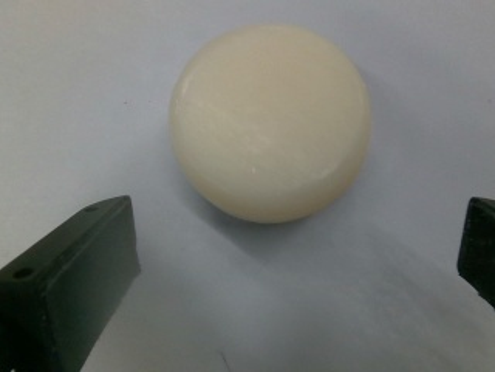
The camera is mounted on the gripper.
What gripper opening do I need for the ball? Answer in a sentence. The real-world width of the ball is close to 63 mm.
In this picture, how far from the camera is the ball? Answer in a sentence. In this image, the depth of the ball is roughly 101 mm.
